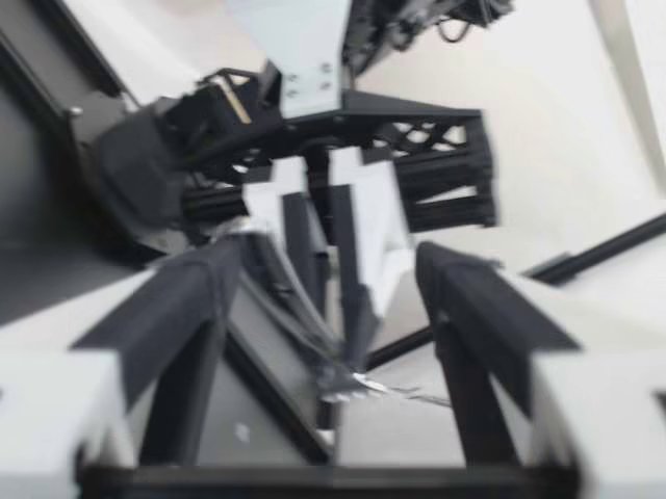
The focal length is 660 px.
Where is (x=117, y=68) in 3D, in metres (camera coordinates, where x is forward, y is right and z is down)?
(0.818, -0.263, -0.236)

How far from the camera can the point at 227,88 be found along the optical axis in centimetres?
67.2

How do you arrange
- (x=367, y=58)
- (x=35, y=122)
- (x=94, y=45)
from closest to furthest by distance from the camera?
1. (x=367, y=58)
2. (x=35, y=122)
3. (x=94, y=45)

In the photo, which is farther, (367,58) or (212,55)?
(212,55)

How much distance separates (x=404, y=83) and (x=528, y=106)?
171 mm

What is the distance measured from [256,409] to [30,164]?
363 mm

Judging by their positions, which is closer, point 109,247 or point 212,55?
point 109,247

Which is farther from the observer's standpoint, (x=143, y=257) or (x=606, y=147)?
(x=606, y=147)

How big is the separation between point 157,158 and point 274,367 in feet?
1.09

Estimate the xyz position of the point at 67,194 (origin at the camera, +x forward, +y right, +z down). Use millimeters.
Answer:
(618, -245, -60)

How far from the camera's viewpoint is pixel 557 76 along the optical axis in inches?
34.54

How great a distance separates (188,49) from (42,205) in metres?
0.40

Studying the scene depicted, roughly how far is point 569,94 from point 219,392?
1.961 ft

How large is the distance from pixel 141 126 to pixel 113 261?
0.443 ft

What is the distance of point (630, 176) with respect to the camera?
0.93 metres

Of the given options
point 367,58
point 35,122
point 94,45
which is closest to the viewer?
point 367,58

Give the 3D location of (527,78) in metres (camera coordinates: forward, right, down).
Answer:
(0.879, 0.261, -0.240)

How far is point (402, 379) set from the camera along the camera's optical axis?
3.125 feet

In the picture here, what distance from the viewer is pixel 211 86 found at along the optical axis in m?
0.66

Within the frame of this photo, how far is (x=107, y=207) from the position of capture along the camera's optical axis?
63.3 centimetres

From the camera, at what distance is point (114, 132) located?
65.5 centimetres

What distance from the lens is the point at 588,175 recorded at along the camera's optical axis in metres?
0.93

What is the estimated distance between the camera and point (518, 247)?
0.97 m
